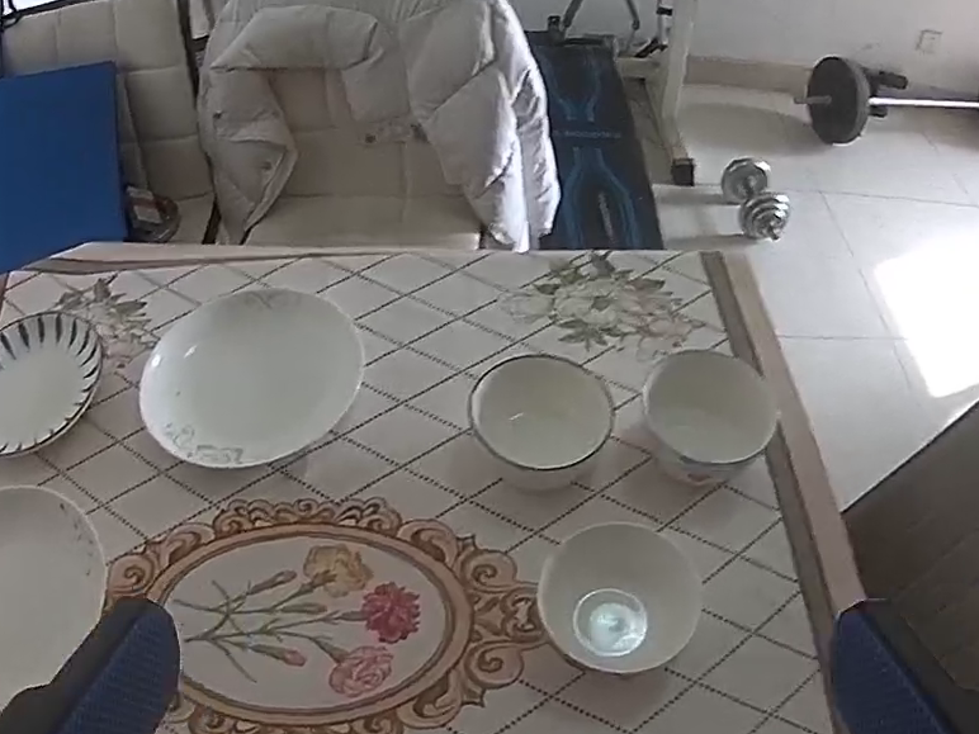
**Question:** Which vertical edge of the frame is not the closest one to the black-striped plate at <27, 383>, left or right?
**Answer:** right

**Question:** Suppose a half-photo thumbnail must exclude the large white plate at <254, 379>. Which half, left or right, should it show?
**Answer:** right

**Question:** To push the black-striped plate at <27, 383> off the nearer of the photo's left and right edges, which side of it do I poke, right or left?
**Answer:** right

